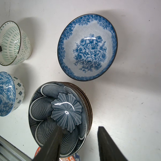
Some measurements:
- Is the fingertip distance to the blue-white floral bowl seen at (x=87, y=47) shorter than 300 mm? Yes or no?
- Yes.
- how far sideways is the dark petal-shaped bowl seen at (x=59, y=111) from the tool tip
Give it in millimeters.
- 39 mm left.
- Determine if the end effector, advanced 120 mm along its pointing direction, would still be short of the dark petal-shaped bowl seen at (x=59, y=111). Yes or no?
- No.
